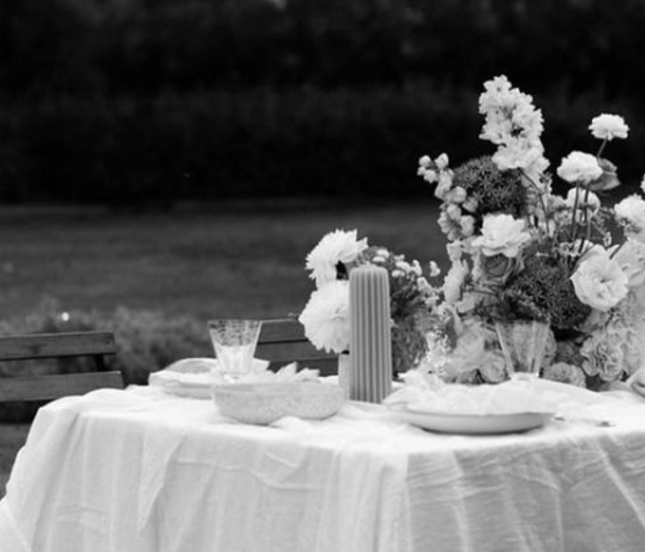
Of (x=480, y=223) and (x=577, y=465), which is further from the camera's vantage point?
(x=480, y=223)

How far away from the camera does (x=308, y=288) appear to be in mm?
18782

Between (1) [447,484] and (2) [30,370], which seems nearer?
(1) [447,484]

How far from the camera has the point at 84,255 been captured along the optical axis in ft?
71.9

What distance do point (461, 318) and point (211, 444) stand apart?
91 cm

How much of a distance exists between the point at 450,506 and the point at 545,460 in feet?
0.97

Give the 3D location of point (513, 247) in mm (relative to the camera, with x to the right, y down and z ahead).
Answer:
(470, -70, 5120)

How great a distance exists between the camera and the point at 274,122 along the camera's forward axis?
2679 centimetres

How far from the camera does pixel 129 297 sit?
1900cm

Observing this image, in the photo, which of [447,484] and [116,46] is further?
[116,46]

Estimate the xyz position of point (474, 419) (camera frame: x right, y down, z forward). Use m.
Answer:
(0.32, 0.31, 4.44)

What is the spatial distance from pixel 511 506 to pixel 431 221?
1989 cm

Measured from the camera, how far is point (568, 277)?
5.19 meters

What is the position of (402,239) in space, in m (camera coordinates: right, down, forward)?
(0.85, -0.39, 22.11)

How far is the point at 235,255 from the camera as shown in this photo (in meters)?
21.8

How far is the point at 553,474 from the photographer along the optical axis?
445 centimetres

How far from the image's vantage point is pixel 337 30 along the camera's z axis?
29.5 metres

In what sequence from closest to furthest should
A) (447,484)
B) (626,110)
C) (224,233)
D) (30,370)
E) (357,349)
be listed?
(447,484) < (357,349) < (30,370) < (224,233) < (626,110)

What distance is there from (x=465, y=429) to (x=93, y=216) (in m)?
21.7

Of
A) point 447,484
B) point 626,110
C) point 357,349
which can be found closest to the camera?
point 447,484

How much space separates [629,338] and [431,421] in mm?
922

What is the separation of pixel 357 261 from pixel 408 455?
3.52ft

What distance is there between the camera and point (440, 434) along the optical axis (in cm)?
448
